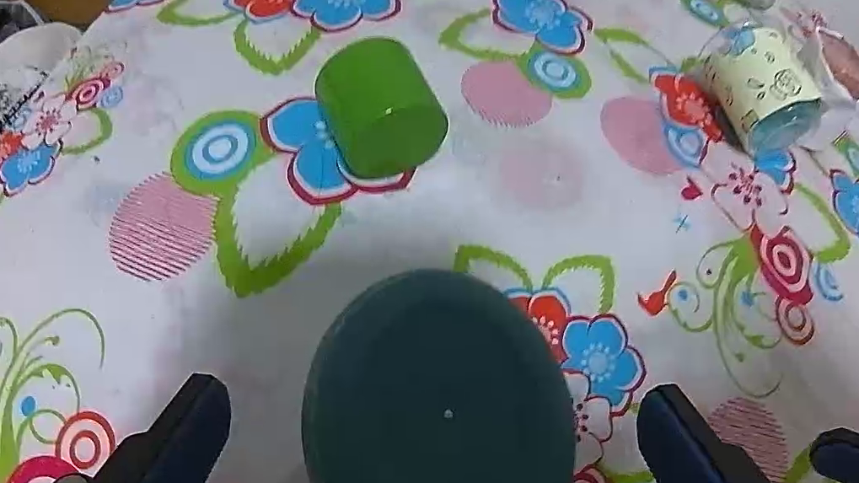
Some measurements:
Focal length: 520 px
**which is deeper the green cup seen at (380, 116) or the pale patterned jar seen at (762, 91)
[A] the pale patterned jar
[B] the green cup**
[A]

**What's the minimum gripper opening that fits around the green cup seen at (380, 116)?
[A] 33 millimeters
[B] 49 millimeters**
[B]

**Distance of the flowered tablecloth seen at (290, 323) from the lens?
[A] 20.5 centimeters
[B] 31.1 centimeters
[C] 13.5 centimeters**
[A]

